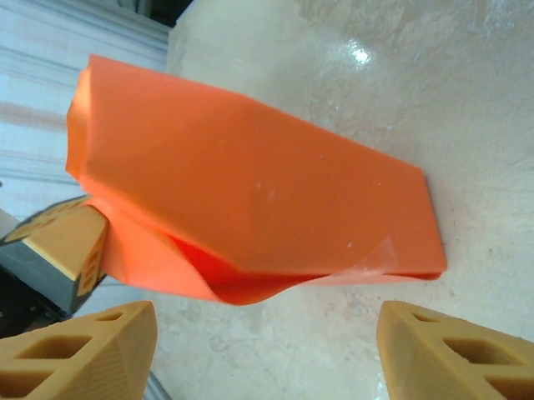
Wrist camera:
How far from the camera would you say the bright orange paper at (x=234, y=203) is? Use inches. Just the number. 5.0
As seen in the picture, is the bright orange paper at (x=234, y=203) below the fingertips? no
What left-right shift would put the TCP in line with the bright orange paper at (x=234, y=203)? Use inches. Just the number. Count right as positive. -0.5
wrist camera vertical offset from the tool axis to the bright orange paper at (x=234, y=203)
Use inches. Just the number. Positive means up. 0.5
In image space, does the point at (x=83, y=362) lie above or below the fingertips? below
